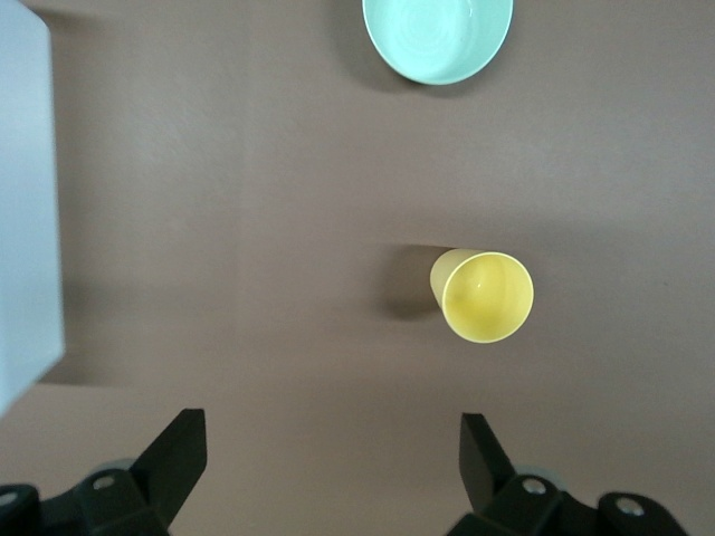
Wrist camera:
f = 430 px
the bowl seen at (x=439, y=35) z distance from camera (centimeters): 38.2
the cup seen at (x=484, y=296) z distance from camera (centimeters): 41.5
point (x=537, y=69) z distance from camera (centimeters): 39.8
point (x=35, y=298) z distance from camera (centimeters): 36.1
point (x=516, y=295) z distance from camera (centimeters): 37.6
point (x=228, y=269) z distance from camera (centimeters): 40.7
